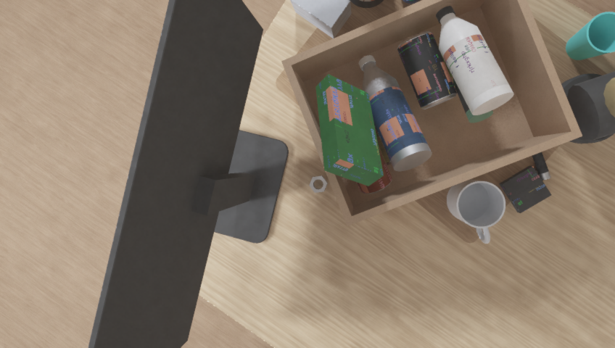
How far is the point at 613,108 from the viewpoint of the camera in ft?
2.41

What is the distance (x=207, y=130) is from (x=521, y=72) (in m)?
0.57

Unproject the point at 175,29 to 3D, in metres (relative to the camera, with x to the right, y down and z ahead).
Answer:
(-0.143, -0.156, 0.514)

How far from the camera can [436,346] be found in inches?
37.62

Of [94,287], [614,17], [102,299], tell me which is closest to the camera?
[102,299]

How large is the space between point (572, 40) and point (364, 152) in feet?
1.54

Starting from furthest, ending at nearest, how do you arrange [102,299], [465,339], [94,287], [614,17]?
1. [94,287]
2. [465,339]
3. [614,17]
4. [102,299]

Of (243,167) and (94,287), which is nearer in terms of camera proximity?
(243,167)

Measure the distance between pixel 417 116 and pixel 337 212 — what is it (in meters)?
0.25

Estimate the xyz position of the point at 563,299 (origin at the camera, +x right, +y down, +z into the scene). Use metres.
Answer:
(0.498, 0.245, 0.926)

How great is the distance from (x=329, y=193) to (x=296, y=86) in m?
0.26

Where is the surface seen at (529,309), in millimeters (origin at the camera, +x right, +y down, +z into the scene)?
(435, 265, 934)

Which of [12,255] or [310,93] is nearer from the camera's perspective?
[310,93]

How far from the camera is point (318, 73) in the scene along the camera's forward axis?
0.95 meters

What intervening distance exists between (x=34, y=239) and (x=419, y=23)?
181.7 centimetres

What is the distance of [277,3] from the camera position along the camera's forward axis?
1834mm

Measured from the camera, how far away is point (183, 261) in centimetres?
74.6

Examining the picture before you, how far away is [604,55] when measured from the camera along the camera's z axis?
0.91m

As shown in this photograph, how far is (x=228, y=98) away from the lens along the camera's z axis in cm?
75.6

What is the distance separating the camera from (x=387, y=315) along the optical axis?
965mm

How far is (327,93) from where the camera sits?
78.4 centimetres

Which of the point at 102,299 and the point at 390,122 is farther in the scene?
the point at 390,122

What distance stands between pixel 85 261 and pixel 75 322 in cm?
26.0
